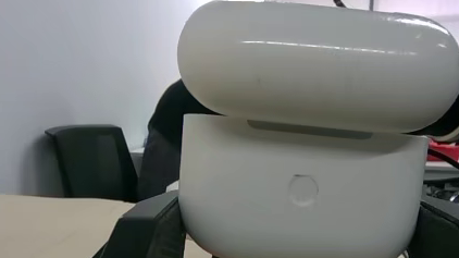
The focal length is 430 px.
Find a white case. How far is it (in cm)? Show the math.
Location: (310, 150)
Edges: (179, 183), (419, 208)
Span in pixels = √((419 - 179)² + (208 - 183)²) = 241 px
Actual span ≈ 5.0 cm
Distance from the camera = focal length · actual span / span in pixels = 430 · 5.0 / 241 = 8.9 cm
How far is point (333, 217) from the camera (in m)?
0.09
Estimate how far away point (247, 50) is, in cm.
7.3
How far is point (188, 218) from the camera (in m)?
0.09
